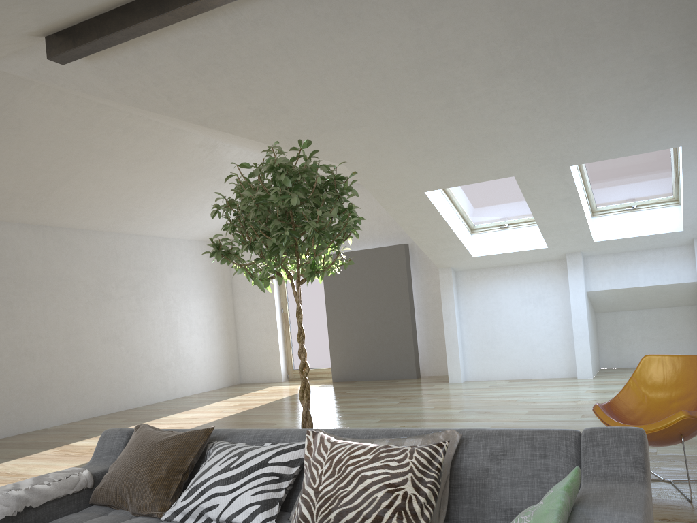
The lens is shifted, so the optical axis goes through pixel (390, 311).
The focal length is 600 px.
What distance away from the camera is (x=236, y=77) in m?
5.37

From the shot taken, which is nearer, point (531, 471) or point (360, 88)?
point (531, 471)

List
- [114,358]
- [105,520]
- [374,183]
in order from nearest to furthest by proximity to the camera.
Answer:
[105,520] < [374,183] < [114,358]

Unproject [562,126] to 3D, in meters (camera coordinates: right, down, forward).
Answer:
(1.62, -1.75, 5.69)

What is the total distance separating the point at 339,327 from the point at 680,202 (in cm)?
568

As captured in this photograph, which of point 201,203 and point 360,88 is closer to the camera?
point 360,88

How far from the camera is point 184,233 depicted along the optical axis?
34.7ft

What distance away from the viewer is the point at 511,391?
7619 millimetres

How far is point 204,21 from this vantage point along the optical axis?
4.77m

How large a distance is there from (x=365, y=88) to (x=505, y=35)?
1.31 meters

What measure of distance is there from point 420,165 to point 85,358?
576 centimetres

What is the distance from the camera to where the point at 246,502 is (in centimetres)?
221

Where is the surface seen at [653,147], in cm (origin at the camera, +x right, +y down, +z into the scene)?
(257, -160, 591)

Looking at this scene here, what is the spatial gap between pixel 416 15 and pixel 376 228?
6.03 meters

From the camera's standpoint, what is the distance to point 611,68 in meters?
4.95

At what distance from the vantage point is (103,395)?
901 cm

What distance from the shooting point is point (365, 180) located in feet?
22.4

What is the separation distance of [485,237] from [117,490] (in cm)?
665

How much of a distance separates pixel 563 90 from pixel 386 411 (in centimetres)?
385

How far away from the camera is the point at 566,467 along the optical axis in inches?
80.2

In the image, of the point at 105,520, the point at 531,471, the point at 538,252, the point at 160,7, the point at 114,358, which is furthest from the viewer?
the point at 114,358

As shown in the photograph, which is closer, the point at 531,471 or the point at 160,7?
the point at 531,471

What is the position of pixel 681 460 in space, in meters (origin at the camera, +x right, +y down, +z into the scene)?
(1.91, 0.98, 3.97)
